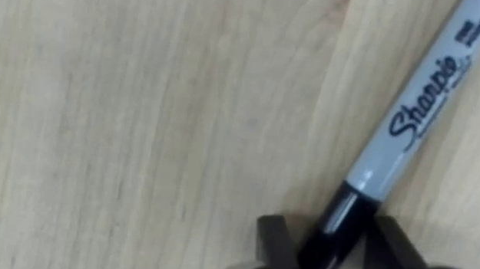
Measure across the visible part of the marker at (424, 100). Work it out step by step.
True size ≈ 1.2 cm
Edges: (402, 87), (440, 111)
Apparent size = √((440 - 402)² + (111 - 87)²) = 45 px
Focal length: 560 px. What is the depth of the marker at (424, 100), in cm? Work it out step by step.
Depth = focal length × true size / apparent size = 560 × 1.2 / 45 = 14.9 cm
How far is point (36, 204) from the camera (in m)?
0.18
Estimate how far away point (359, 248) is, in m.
0.17
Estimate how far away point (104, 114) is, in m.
0.17
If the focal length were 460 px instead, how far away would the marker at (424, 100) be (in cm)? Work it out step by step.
Depth = focal length × true size / apparent size = 460 × 1.2 / 45 = 12.3 cm
